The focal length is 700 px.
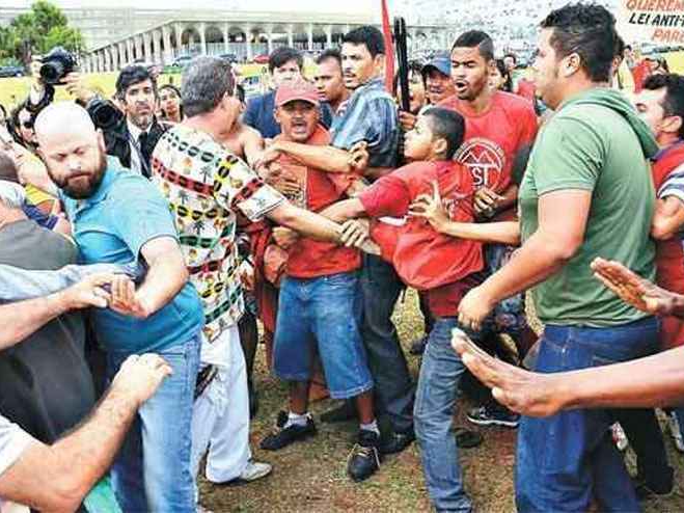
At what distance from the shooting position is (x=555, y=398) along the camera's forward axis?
157 cm

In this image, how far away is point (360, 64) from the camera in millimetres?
4419

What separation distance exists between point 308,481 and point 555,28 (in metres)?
2.60

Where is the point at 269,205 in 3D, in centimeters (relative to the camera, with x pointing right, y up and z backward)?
(-33, 23, -315)

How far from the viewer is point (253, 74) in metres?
37.8

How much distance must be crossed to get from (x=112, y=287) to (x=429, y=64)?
306cm

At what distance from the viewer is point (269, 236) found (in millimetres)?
4040

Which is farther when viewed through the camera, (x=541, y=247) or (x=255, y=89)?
(x=255, y=89)

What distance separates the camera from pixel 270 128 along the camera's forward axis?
4887 millimetres

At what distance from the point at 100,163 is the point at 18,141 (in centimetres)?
291

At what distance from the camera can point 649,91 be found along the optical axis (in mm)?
3213

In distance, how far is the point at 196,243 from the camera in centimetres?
321

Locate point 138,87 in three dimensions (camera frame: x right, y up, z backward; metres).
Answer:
(-1.54, 1.27, -5.27)

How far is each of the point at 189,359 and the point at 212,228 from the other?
0.65m

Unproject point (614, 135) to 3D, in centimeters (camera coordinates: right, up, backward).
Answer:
(92, 41, -237)

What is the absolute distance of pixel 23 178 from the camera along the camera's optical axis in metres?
3.76

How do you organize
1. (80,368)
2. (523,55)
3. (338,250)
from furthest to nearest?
(523,55) → (338,250) → (80,368)

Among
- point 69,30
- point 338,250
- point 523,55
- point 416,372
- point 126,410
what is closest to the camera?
point 126,410

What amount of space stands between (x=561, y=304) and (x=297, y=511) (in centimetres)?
185

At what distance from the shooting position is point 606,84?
2.56 meters

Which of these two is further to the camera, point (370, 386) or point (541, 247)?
point (370, 386)

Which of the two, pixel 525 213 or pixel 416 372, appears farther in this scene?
pixel 416 372

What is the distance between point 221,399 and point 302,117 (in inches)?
62.2
